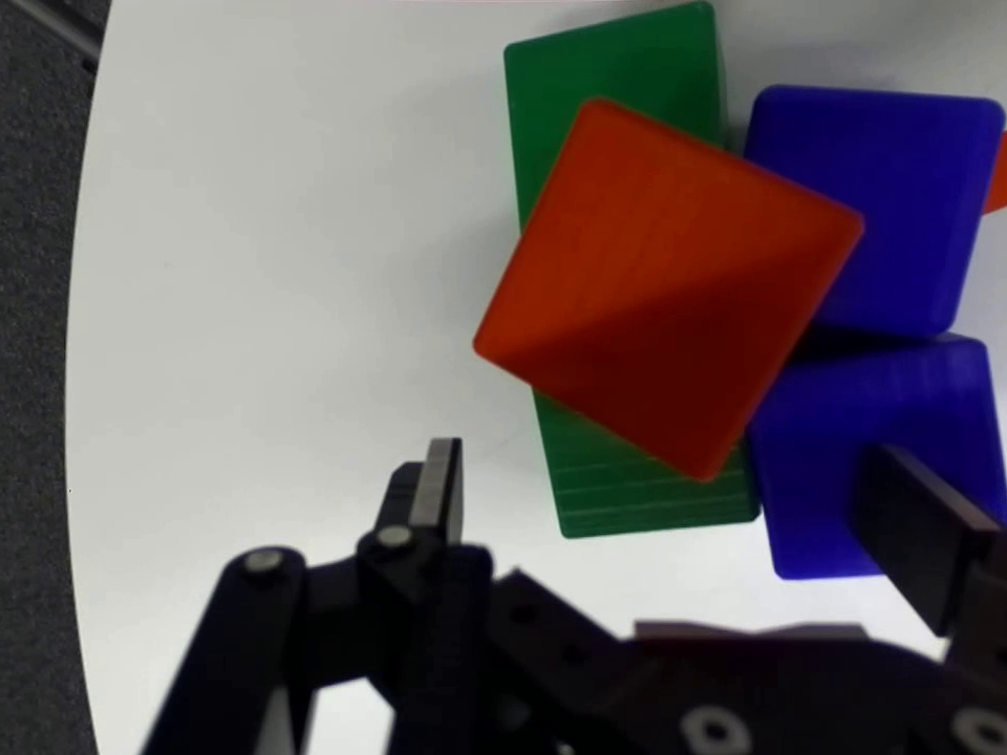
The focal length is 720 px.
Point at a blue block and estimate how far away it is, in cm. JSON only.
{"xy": [891, 150], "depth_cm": 15.0}
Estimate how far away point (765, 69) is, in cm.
20.1
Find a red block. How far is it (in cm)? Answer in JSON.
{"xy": [681, 255], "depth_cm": 11.8}
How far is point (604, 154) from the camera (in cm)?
12.0
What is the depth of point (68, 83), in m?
1.210
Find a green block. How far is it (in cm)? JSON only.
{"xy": [639, 61], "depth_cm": 16.3}
